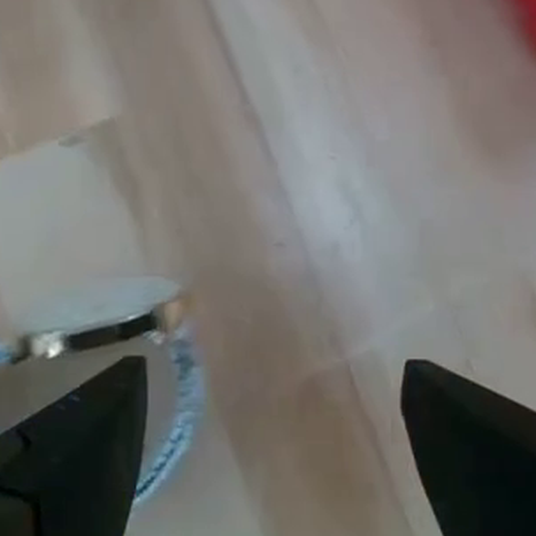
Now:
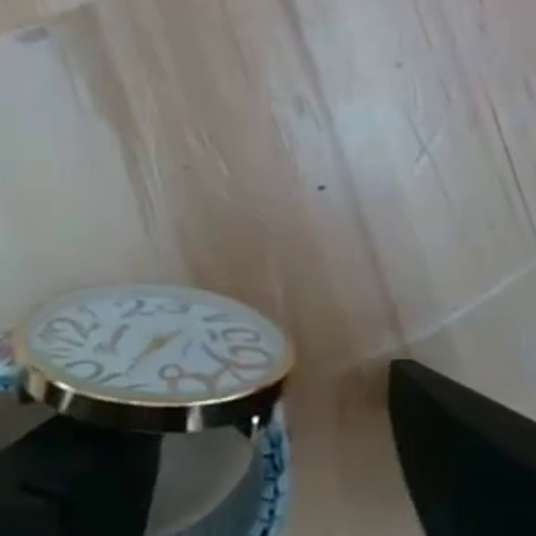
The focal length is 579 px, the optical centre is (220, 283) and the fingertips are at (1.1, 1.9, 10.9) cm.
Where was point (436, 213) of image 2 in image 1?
[365, 261]
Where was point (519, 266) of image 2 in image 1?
[429, 302]
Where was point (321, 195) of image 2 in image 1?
[278, 249]
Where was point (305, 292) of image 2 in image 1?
[268, 320]
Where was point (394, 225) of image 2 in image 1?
[334, 270]
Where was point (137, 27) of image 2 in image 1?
[145, 134]
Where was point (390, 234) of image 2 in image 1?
[331, 277]
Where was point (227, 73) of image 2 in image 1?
[209, 164]
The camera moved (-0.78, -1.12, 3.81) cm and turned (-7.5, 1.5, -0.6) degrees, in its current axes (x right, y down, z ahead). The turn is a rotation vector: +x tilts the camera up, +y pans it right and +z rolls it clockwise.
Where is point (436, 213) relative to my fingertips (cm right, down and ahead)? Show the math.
In image 1: (365, 261)
Lens distortion: small
With the camera's turn undone = (365, 261) rotated by (7.5, -1.5, 0.6) degrees = (351, 186)
Parallax in x = 351 − 436 = -85 px
Pixels from centre = 351 − 220 = 131 px
Depth = (focal length × move right − pixels from centre × move ahead) / parallax = (579 × (-0.78) − 131 × 3.81) / (-85) = (-451.62 − 499.11) / (-85) = -950.73 / (-85) = 11.2 cm
Right of the camera = (x − centre x) × depth / focal length = (436 − 220) × 11.2 / 579 = 4.2 cm
Down from the camera = (y − centre y) × depth / focal length = (213 − 283) × 11.2 / 579 = -1.4 cm
From the fingertips = (right, down, depth) − fingertips = (4.2, -1.4, 11.2) − (1.1, 1.9, 10.9) = (3.1, -3.3, 0.3) cm
Would closing now pinch that exact spot? no
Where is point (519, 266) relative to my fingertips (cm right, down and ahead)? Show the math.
In image 1: (429, 302)
Lens distortion: small
With the camera's turn undone = (429, 302) rotated by (7.5, -1.5, 0.6) degrees = (413, 228)
Parallax in x = 413 − 519 = -106 px
Pixels from centre = 413 − 220 = 193 px
Depth = (focal length × move right − pixels from centre × move ahead) / parallax = (579 × (-0.78) − 193 × 3.81) / (-106) = (-451.62 − 735.33) / (-106) = -1186.95 / (-106) = 11.2 cm
Right of the camera = (x − centre x) × depth / focal length = (519 − 220) × 11.2 / 579 = 5.8 cm
Down from the camera = (y − centre y) × depth / focal length = (266 − 283) × 11.2 / 579 = -0.3 cm
From the fingertips = (right, down, depth) − fingertips = (5.8, -0.3, 11.2) − (1.1, 1.9, 10.9) = (4.7, -2.2, 0.3) cm
Would closing now pinch that exact spot? no
